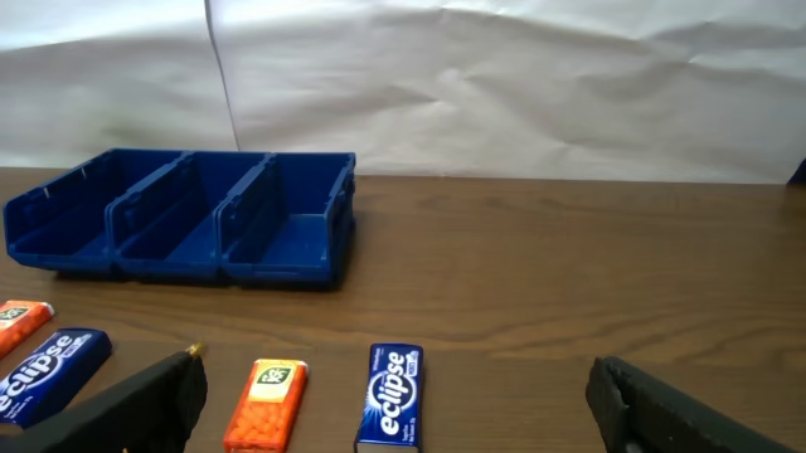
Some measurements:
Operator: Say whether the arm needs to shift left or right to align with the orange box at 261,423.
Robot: left
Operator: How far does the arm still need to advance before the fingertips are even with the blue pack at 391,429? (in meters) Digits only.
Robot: 0.078
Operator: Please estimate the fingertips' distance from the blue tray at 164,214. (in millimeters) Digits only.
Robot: 410
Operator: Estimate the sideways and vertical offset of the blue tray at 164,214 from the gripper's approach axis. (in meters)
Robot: left 0.251; down 0.113
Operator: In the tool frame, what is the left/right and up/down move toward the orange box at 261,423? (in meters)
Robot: left 0.087; down 0.150
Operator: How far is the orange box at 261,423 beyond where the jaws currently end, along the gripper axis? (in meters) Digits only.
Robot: 0.091
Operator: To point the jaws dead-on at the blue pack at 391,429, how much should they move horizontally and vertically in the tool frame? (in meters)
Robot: left 0.007; down 0.136
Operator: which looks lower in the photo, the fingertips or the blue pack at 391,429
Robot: the blue pack at 391,429
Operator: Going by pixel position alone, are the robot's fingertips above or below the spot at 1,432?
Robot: above
